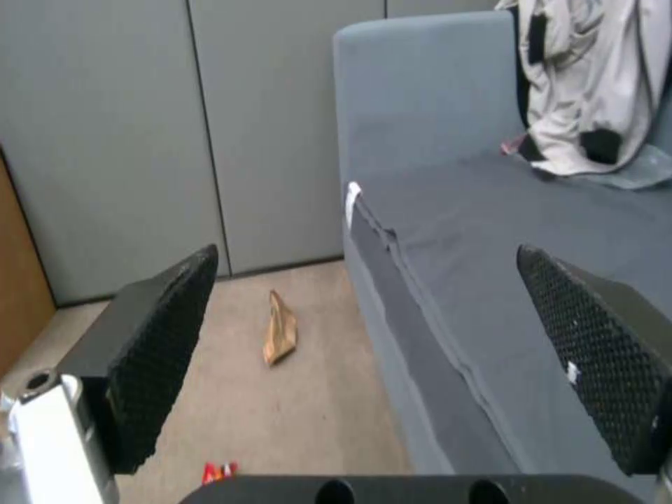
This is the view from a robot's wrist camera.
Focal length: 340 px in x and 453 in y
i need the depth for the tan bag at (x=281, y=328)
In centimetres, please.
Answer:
90.9 centimetres
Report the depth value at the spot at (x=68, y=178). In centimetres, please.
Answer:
98.0 centimetres
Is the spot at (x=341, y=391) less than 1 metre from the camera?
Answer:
Yes
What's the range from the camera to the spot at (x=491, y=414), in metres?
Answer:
0.306 metres
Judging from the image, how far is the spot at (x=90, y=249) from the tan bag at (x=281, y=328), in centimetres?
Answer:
66.0 centimetres
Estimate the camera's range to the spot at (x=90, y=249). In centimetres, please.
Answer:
106.1 centimetres
